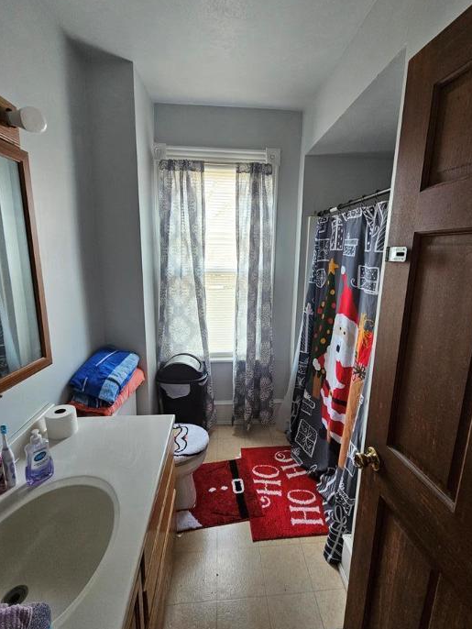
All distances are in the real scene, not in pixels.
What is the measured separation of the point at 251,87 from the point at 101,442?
2.25 metres

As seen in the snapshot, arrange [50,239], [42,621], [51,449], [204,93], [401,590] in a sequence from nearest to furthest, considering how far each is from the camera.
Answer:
1. [42,621]
2. [401,590]
3. [51,449]
4. [50,239]
5. [204,93]

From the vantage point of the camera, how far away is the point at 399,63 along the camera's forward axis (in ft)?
3.50

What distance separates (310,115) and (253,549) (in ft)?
9.23

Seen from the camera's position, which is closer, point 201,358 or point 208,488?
point 208,488

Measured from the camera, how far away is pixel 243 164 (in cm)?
223

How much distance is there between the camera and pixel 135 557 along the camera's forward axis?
0.73 m

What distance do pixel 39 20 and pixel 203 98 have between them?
1.05m

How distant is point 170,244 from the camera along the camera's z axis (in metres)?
2.29

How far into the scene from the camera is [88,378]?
1522 millimetres

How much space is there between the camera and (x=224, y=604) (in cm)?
131

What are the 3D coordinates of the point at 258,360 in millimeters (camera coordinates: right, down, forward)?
(208, 406, 2501)

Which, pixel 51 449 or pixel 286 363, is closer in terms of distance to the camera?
pixel 51 449

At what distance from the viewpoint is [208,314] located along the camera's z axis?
255cm

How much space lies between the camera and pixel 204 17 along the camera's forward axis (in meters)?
1.32

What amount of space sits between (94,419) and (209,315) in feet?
4.54

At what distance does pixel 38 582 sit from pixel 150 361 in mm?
1378

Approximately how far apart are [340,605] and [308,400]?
43.7 inches

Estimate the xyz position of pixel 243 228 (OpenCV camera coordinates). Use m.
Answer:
(0.07, -0.70, 2.31)

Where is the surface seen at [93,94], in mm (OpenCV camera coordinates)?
(-826, -1285, 1688)

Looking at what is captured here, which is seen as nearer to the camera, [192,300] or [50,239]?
[50,239]

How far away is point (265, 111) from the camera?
7.22 ft

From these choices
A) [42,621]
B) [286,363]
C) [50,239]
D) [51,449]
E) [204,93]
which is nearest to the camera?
[42,621]
